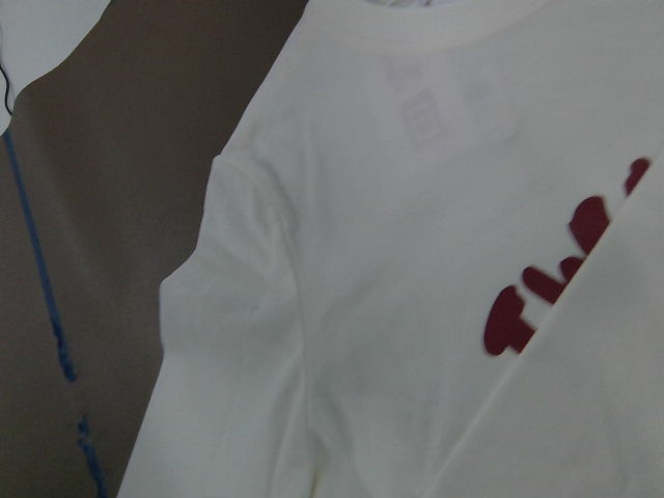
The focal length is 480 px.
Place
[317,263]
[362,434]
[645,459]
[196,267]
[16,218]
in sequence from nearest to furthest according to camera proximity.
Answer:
[645,459], [362,434], [317,263], [196,267], [16,218]

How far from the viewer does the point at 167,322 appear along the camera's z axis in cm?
33.2

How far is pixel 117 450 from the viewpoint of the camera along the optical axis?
0.34 meters

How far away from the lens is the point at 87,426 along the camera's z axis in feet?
1.17

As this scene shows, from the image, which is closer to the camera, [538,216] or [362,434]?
[538,216]

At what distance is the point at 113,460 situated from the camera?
0.34m

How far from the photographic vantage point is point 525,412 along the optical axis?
0.22 m

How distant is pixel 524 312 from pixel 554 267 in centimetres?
2.5

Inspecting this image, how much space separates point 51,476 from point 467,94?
0.41m

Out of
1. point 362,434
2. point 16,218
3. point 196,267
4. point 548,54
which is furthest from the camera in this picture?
point 16,218

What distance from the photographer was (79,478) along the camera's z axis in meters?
0.36

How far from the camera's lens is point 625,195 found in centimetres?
21.1

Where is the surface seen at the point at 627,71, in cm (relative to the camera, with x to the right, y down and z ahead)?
(13.3, -8.0, 21.7)

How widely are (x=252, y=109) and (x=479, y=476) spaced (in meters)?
0.25

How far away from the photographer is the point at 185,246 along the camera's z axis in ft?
1.09

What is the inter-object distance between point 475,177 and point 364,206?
0.06 m

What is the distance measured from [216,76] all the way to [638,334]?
11.67 inches

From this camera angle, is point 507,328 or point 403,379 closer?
point 507,328

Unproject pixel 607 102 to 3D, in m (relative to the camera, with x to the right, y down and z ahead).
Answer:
(0.126, -0.067, 0.219)

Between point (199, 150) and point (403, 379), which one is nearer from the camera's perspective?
point (403, 379)

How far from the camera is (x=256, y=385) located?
0.29m

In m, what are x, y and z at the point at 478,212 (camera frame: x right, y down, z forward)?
(0.073, -0.018, 0.241)

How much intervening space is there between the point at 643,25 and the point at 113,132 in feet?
1.17
